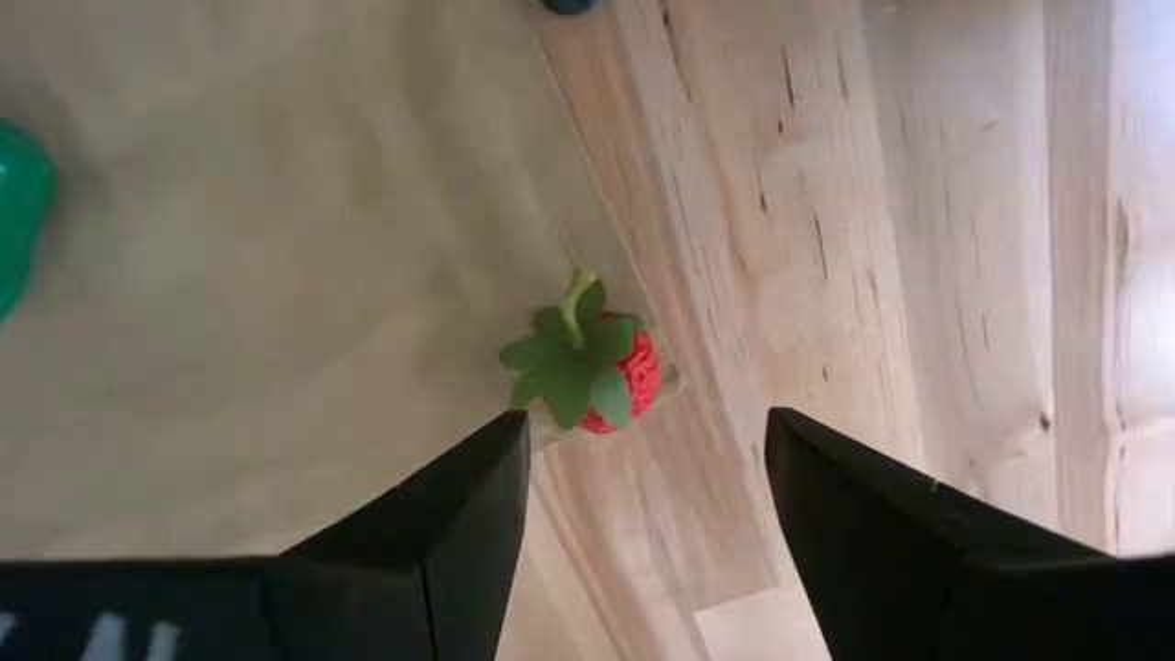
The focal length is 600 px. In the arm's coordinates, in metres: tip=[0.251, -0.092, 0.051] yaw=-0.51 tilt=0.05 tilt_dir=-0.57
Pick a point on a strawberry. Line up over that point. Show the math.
Strawberry: at (584, 364)
Going straight down, the gripper lands at: (630, 351)
Gap right in the picture ≈ -0.011 m
Gap up in the picture ≈ -0.004 m
Picture right, in the arm's axes = (cos(yaw), sin(yaw)) = (cos(-0.51), sin(-0.51)) = (0.873, -0.488)
Picture up, in the arm's axes = (-sin(yaw), cos(yaw)) = (0.488, 0.873)
Move = gap right × picture right + gap up × picture up = -0.011 × (0.873, -0.488) + (-0.004) × (0.488, 0.873) = (-0.012, 0.002) m
Target = tip + move = (0.251, -0.092) + (-0.012, 0.002) = (0.239, -0.090) m
Distance to move = √((-0.012)² + 0.002²) = 0.012 m
Lined up before the move (within 0.02 m)? 0.012 < 0.02, so yes
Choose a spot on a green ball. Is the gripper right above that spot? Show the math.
Green ball: at (26, 166)
Going straight down, the gripper lands at: (630, 351)
Gap right in the picture ≈ -0.130 m
Gap up in the picture ≈ 0.043 m
Picture right, in the arm's axes = (cos(yaw), sin(yaw)) = (cos(-0.51), sin(-0.51)) = (0.873, -0.488)
Picture up, in the arm's axes = (-sin(yaw), cos(yaw)) = (0.488, 0.873)
Move = gap right × picture right + gap up × picture up = -0.130 × (0.873, -0.488) + 0.043 × (0.488, 0.873) = (-0.093, 0.101) m
Target = tip + move = (0.251, -0.092) + (-0.093, 0.101) = (0.158, 0.009) m
Distance to move = √((-0.093)² + 0.101²) = 0.137 m
Lined up (within 0.02 m)? 0.137 ≥ 0.02, so no
